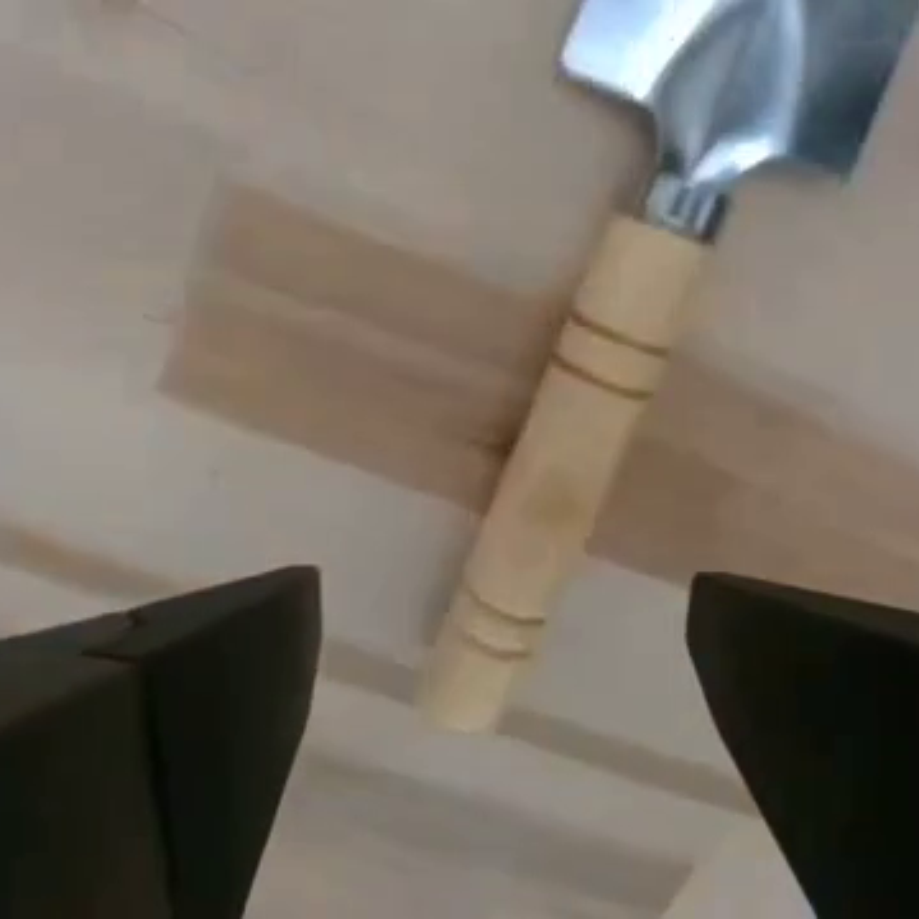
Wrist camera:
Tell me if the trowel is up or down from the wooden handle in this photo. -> up
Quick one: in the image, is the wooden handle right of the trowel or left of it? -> left
